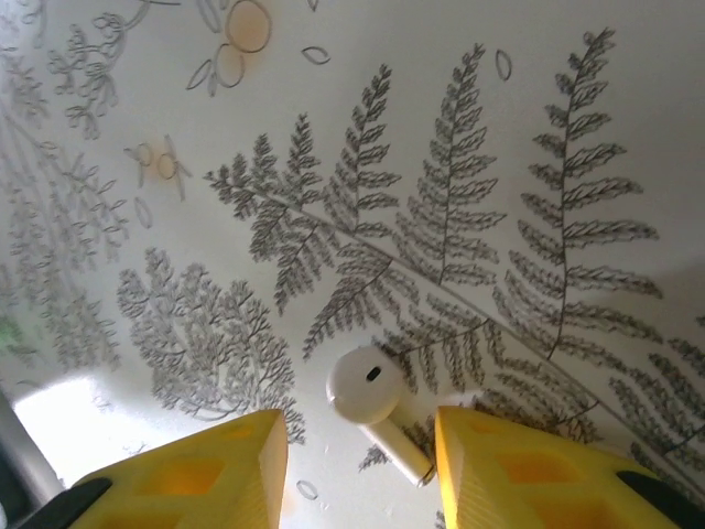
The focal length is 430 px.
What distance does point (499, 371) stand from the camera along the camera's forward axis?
0.09 metres

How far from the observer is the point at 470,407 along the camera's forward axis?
0.09 meters

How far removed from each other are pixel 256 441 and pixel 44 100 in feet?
0.43

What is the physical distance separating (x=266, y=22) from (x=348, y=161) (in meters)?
0.04

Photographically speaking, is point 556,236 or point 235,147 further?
point 235,147

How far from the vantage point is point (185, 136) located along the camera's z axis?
0.11m

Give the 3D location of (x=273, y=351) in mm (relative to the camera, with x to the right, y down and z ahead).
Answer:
(-21, 23, 113)

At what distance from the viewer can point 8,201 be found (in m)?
0.16

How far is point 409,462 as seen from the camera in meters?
0.10

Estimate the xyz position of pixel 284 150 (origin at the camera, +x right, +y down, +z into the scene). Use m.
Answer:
(-0.016, -0.026, 0.099)

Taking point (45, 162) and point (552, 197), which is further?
point (45, 162)

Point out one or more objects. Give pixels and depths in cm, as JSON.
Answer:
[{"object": "fern-print cloth", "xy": [496, 165], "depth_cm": 7.9}, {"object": "loose earbud", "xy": [369, 388], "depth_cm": 9.2}]

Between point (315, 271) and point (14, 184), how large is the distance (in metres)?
0.13

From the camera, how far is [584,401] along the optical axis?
0.263 feet

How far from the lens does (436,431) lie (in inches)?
3.60

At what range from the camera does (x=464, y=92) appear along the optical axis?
7.9 centimetres

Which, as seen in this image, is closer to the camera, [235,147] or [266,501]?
[266,501]

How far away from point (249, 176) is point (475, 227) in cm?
5.6
